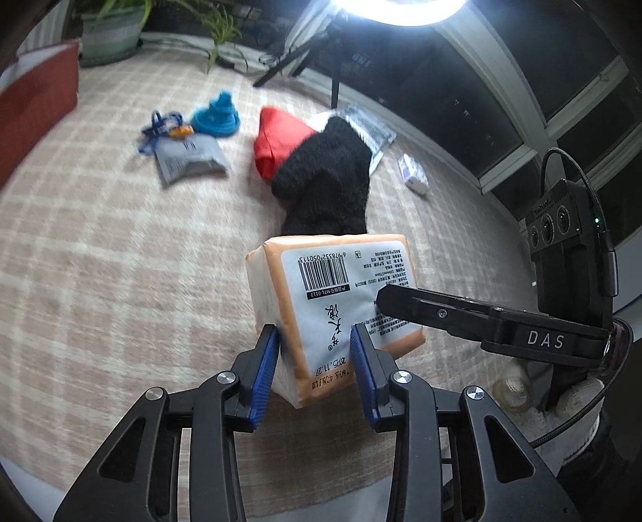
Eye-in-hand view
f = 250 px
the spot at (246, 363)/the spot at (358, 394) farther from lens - The spot at (358, 394)
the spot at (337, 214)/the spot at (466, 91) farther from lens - The spot at (466, 91)
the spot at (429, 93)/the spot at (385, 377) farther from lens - The spot at (429, 93)
